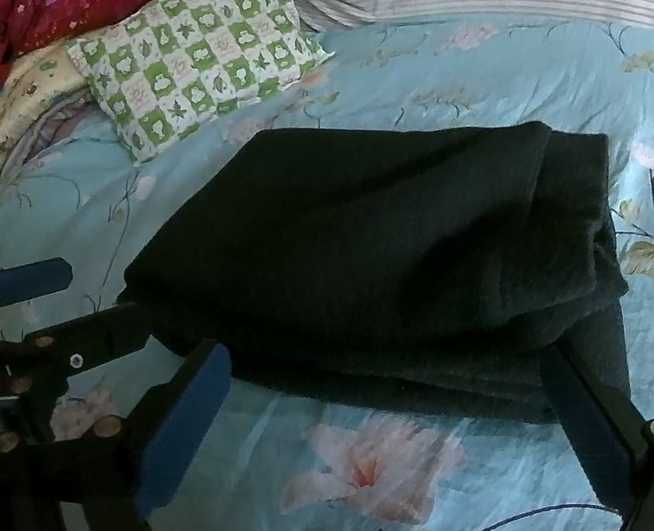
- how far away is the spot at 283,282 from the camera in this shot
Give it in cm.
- Approx. 14.9 cm.
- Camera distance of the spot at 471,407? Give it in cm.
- Approx. 13.4 cm.
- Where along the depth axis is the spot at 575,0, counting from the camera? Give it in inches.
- Approx. 12.6 in.
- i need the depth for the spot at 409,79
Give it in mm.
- Approx. 369 mm.
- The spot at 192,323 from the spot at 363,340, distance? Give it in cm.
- Approx. 8.3 cm.
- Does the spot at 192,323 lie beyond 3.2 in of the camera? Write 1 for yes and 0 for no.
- 1
